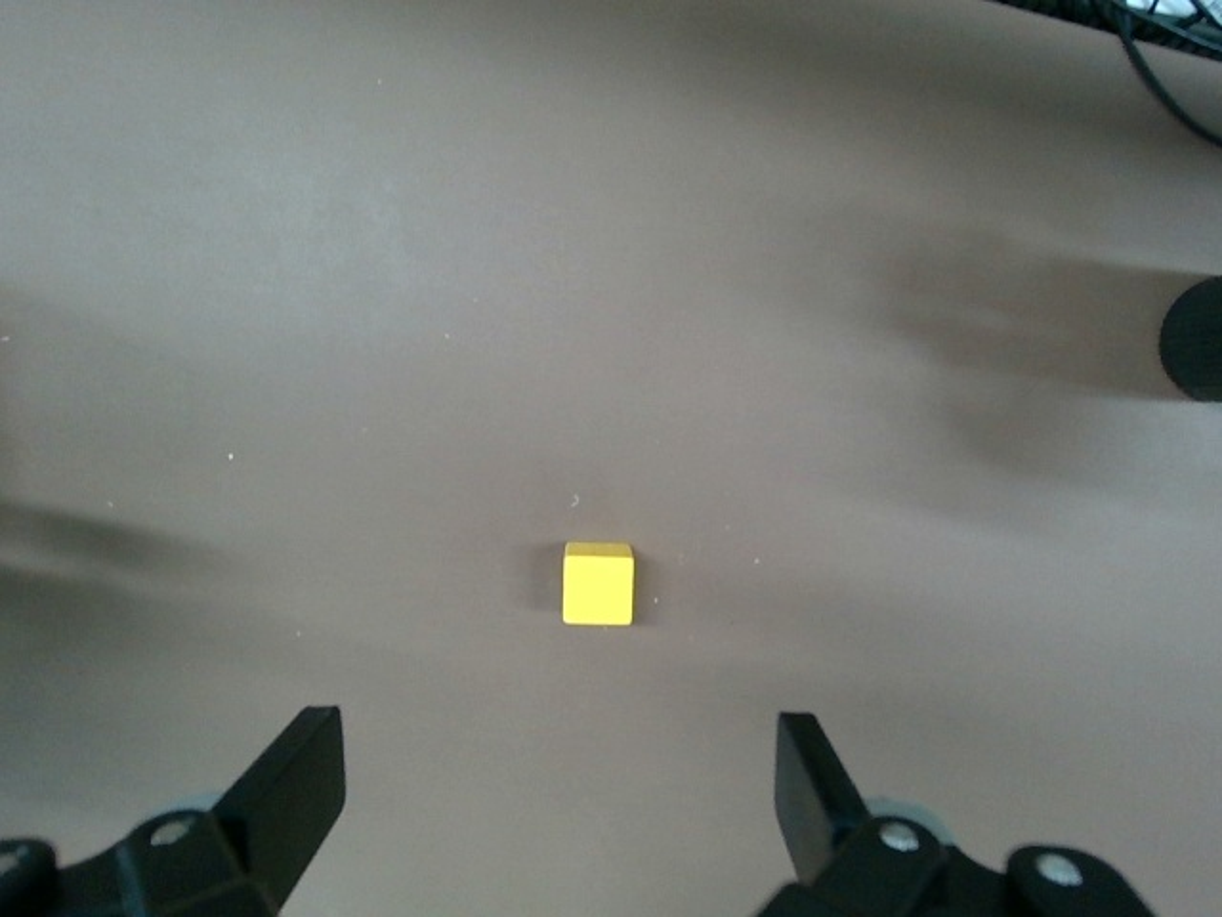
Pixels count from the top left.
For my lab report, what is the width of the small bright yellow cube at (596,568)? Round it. 5 cm
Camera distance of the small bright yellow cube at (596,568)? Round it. 53 cm
